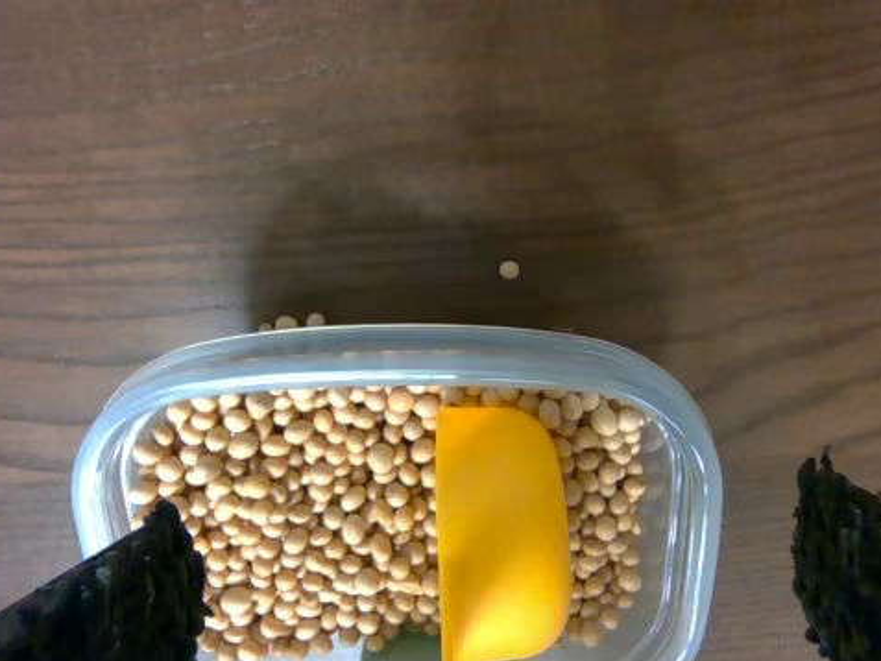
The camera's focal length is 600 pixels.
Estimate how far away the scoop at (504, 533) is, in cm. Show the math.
True size: about 3.1 cm
Edges: (437, 536), (567, 532)
Size in the image = sqrt((567 - 437)^2 + (536 - 532)^2) = 130 px
Distance from the camera = focal length * true size / size in the image = 600 * 3.1 / 130 = 14.3 cm
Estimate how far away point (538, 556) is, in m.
0.14
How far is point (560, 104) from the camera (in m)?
0.19
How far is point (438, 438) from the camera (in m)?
0.15
